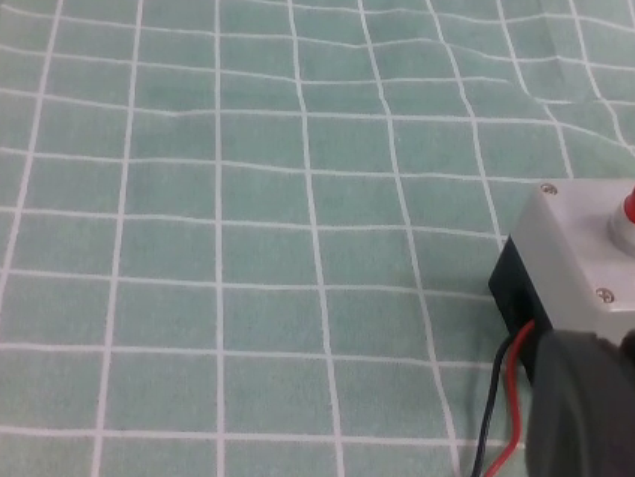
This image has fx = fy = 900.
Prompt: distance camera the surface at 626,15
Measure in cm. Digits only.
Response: 63.0

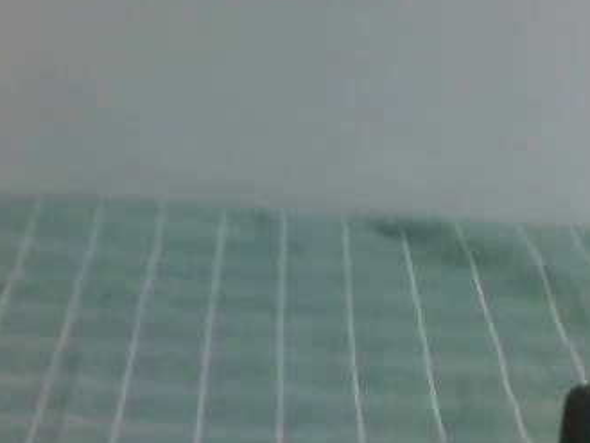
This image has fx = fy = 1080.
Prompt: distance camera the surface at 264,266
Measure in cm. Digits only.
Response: 79.6

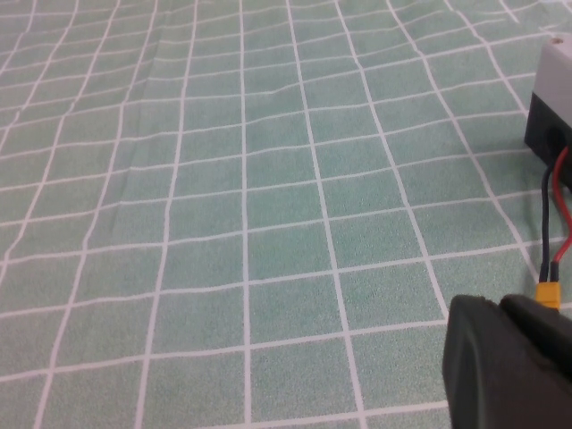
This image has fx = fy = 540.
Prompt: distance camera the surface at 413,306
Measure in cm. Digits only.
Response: 26.7

